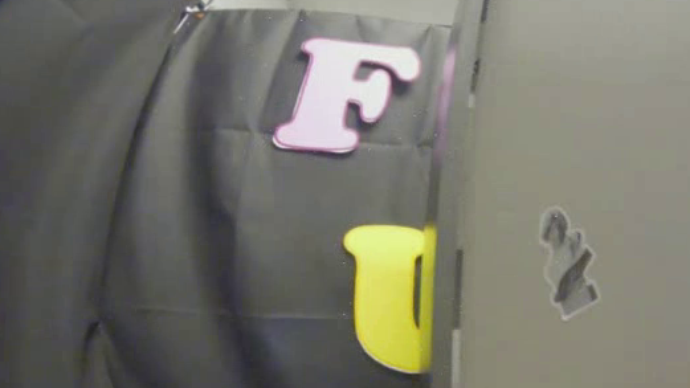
What's the depth of the spot at pixel column 345, row 327 in this frame?
a: 39.7 cm b: 76.2 cm c: 281.2 cm d: 146.4 cm
Answer:
b
Give the 3D distance separating the spot at pixel column 379, row 122 and the spot at pixel column 188, row 327.
a: 10.8 cm b: 19.1 cm c: 59.5 cm d: 33.7 cm
Answer:
c
What's the camera's distance to the spot at pixel column 358, row 158?
a: 85.4 cm b: 42.1 cm
Answer:
a
If I'm looking through this camera, how far away is the spot at pixel column 197, row 239?
a: 170.9 cm b: 357.0 cm c: 745.7 cm d: 81.8 cm
Answer:
d
